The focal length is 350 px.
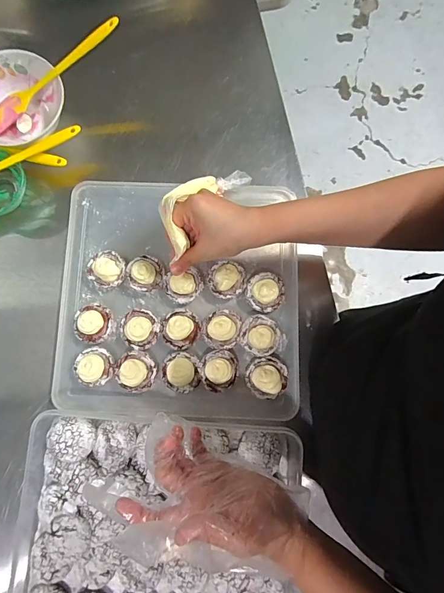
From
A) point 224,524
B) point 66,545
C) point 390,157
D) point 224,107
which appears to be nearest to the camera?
point 224,524

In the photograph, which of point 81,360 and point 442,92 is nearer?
point 81,360

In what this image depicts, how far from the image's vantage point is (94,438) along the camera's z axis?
37.7 cm

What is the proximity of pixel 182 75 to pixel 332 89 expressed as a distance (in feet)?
3.848

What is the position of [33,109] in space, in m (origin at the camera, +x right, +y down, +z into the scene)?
(-0.264, -0.259, 0.470)

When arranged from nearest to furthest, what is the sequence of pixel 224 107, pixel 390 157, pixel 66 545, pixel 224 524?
pixel 224 524, pixel 66 545, pixel 224 107, pixel 390 157

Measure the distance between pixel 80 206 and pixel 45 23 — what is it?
0.362 m

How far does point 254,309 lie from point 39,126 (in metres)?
0.385

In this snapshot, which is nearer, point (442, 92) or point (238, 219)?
point (238, 219)

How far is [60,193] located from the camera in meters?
0.484

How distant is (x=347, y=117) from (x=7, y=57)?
1312 millimetres

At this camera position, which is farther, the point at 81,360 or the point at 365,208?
the point at 81,360

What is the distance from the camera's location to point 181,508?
0.265 meters

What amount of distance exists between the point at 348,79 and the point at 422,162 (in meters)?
0.442

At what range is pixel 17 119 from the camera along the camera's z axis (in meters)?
0.439

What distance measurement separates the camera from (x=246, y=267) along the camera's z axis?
0.453m

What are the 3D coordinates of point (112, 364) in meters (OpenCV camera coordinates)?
(-0.134, 0.083, 0.408)

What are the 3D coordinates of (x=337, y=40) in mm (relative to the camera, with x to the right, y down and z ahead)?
(458, -1040, 1495)

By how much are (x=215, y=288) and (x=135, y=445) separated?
206mm

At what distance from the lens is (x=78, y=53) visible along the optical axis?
16.51 inches

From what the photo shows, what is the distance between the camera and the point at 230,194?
1.552 feet

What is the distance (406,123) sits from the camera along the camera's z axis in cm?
143.2

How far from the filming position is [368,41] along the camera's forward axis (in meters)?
1.487
